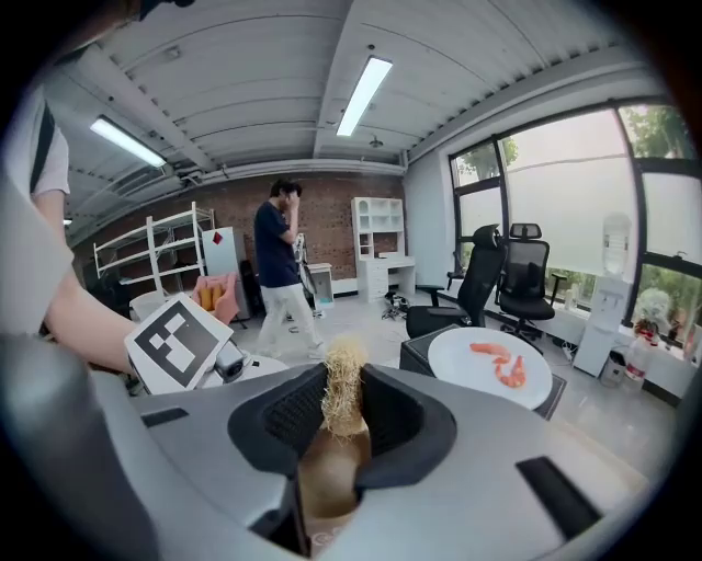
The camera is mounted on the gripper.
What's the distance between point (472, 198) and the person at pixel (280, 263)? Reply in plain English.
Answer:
The 3D distance between point (472, 198) and the person at pixel (280, 263) comes to 2.91 m.
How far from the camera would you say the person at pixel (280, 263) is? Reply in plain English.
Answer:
From where the picture was taken, the person at pixel (280, 263) is about 1.20 m away.
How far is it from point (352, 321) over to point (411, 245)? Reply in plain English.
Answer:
Going straight from point (352, 321) to point (411, 245) covers 2.14 m.
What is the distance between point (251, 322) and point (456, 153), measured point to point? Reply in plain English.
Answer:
distance from point (251, 322) to point (456, 153) is roughly 4.41 m
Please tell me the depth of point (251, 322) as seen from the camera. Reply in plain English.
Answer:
From the lens, point (251, 322) is about 2.41 m away.
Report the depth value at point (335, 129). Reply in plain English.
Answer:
The distance between the lens and point (335, 129) is 1.95 m.
